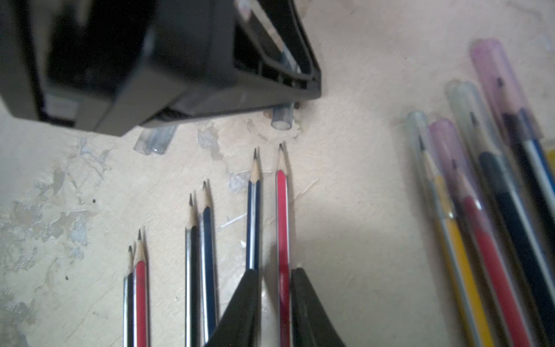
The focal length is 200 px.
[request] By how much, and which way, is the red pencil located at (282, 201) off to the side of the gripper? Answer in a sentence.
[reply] To line the gripper up with the red pencil located at (282, 201), it needs to move 0.4cm to the right.
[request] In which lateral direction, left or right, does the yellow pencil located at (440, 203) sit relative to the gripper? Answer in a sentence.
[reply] In this image, the yellow pencil located at (440, 203) sits on the gripper's right.
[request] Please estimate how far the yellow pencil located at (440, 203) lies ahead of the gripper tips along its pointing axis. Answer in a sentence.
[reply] Measured along the approach axis, the fingertips are short of the yellow pencil located at (440, 203) by 0.9cm.
